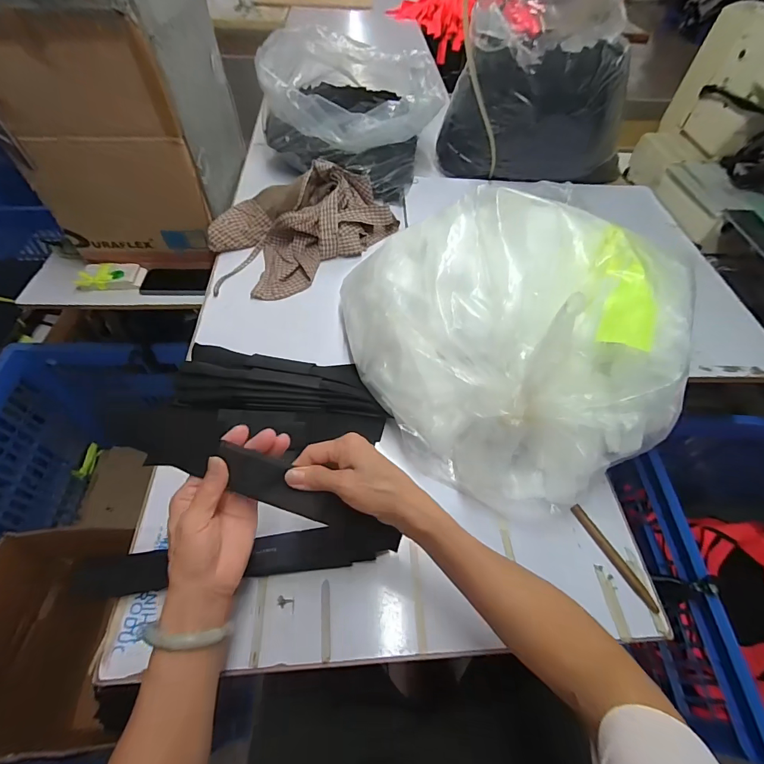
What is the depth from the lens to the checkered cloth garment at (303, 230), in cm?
79.0
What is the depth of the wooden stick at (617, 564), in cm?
48.1
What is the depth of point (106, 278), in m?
0.829
